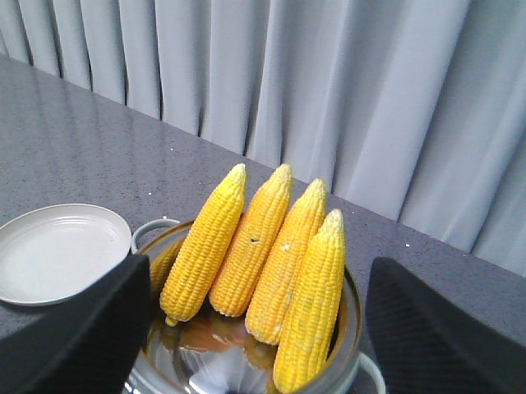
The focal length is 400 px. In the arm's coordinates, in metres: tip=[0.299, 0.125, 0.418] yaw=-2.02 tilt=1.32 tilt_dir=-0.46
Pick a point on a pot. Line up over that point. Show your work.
Pot: at (185, 357)
Going straight down, the gripper lands: below the picture
Gap right in the picture ~ -0.067 m
Gap up in the picture ~ 0.160 m
Picture right, in the arm's axes = (cos(yaw), sin(yaw)) = (cos(-2.02), sin(-2.02)) = (-0.434, -0.901)
Picture up, in the arm's axes = (-sin(yaw), cos(yaw)) = (0.901, -0.434)
Move = gap right * picture right + gap up * picture up = -0.067 * (-0.434, -0.901) + 0.160 * (0.901, -0.434) = (0.173, -0.009) m
New position = tip + move = (0.299, 0.125) + (0.173, -0.009) = (0.472, 0.116) m
Length of the move = sqrt(0.173**2 + (-0.009)**2) = 0.173 m
Lined up to begin with (within 0.02 m)? 0.173 >= 0.02, so no
